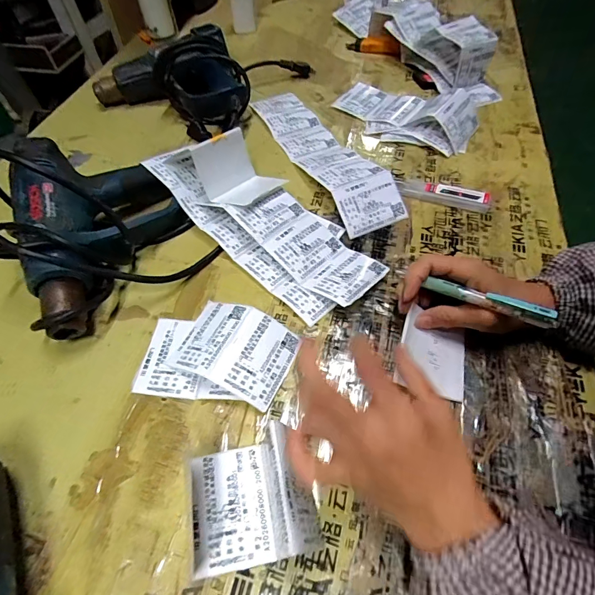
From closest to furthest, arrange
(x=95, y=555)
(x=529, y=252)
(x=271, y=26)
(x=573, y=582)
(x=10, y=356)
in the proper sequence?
(x=573, y=582) → (x=95, y=555) → (x=10, y=356) → (x=529, y=252) → (x=271, y=26)

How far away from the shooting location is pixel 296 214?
44.9cm

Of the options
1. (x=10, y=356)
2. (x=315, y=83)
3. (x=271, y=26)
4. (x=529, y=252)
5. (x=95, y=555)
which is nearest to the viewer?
(x=95, y=555)

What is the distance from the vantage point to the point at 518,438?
1.028ft

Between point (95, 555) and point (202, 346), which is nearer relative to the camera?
point (95, 555)

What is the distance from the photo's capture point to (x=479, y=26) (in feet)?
1.94

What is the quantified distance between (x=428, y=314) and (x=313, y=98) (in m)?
0.48

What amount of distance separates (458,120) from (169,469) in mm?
563

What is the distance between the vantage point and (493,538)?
0.21 m

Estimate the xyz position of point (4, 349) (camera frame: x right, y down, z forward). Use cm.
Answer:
(-30.6, 5.4, 38.9)

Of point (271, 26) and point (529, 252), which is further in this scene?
point (271, 26)

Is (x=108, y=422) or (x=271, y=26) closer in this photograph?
(x=108, y=422)

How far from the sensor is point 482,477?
29.6 centimetres

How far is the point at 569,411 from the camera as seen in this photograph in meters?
0.32

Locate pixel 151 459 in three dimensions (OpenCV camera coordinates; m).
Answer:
(-0.123, 0.136, 0.312)

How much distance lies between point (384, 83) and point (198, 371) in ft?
2.04

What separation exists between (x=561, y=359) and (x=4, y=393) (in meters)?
0.53

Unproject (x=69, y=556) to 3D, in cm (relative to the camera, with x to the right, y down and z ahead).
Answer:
(-17.0, 19.3, 27.8)

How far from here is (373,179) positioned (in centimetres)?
45.8

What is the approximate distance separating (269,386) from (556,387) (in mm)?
259

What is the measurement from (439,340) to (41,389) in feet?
1.27

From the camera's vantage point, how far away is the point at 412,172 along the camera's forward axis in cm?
51.8

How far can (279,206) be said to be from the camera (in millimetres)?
445
